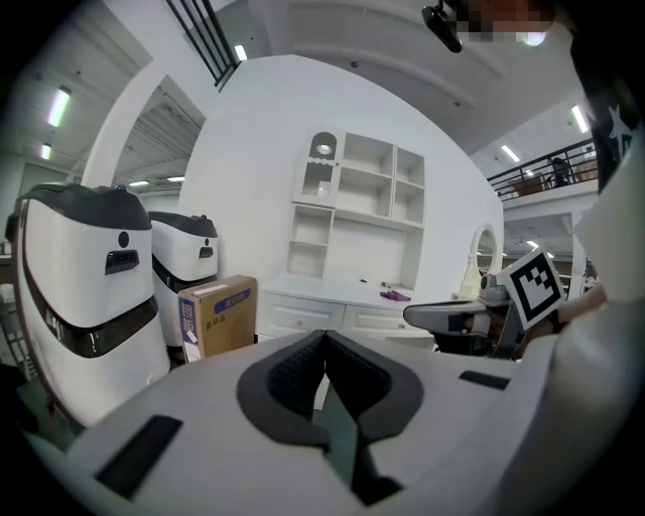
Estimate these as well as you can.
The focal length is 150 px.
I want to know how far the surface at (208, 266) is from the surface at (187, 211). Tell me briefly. Best guess: 78 cm.
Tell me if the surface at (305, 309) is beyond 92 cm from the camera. No.
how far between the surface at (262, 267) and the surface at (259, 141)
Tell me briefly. The distance is about 117 cm.
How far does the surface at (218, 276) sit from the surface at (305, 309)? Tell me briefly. 102 cm or so.
